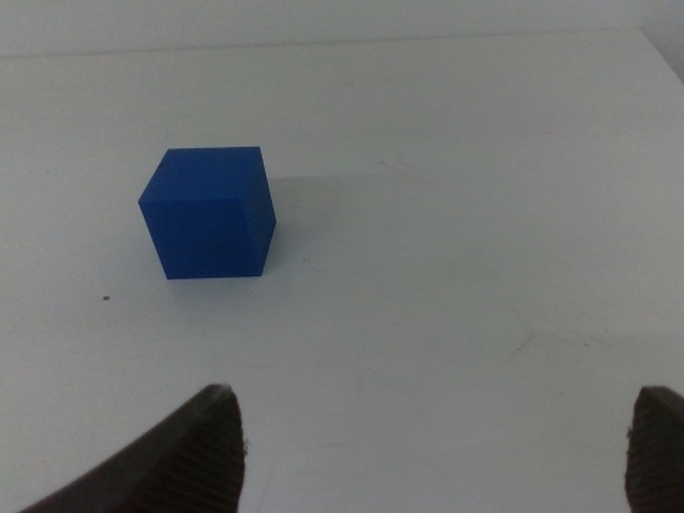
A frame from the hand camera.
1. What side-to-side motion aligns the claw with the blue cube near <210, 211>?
Left: 10.3 centimeters
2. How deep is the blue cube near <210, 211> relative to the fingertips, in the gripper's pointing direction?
Roughly 20.6 centimeters
